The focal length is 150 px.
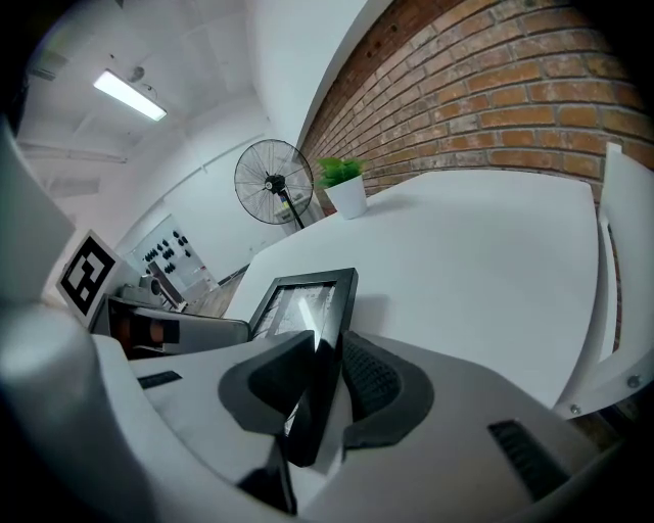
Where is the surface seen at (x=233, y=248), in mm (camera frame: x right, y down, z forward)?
(-1856, -190, 2809)

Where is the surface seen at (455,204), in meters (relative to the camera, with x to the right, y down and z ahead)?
(0.246, -0.103, 0.238)

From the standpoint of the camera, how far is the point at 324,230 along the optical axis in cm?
42.1

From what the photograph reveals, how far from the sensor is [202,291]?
10.511 ft

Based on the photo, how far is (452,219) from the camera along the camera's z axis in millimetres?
207

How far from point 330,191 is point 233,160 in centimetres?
297.9

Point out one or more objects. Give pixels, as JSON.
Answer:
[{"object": "brick wall", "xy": [492, 92]}]

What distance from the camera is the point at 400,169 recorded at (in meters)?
0.70

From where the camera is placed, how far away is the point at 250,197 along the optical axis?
51.58 inches

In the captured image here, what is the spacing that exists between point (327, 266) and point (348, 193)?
21.2 cm

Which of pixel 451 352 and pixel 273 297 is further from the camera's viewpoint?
pixel 273 297

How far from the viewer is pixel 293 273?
0.933ft

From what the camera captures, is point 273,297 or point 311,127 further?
point 311,127

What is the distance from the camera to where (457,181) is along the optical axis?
1.098ft

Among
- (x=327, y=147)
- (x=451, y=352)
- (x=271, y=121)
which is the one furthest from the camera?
(x=271, y=121)

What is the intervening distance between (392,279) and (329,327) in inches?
3.74

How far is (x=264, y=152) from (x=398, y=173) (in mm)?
1146

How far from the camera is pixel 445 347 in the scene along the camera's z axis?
0.09 meters
